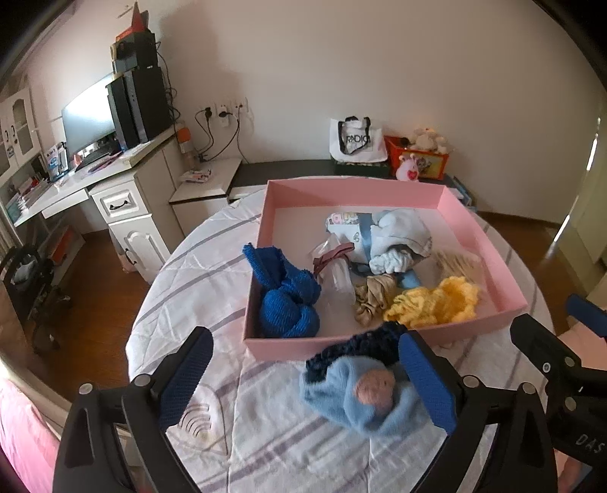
> Can you tell if the surface at 337,401 is more than 9 centimeters away from the camera?
yes
> Figure out whether the surface at 438,163 or the surface at 427,445 is nearer the camera. Tell me briefly.
The surface at 427,445, by the look of it.
> What distance separates the surface at 183,113 from the camera? Round it. Answer in a sentence.
Its depth is about 97 centimeters.
